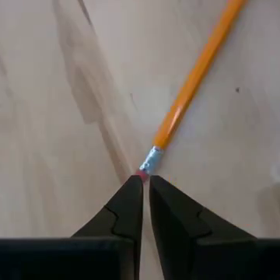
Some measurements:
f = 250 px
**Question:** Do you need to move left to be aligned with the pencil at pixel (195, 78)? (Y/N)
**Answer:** N

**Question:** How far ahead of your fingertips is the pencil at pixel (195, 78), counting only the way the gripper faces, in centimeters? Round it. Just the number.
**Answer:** 4

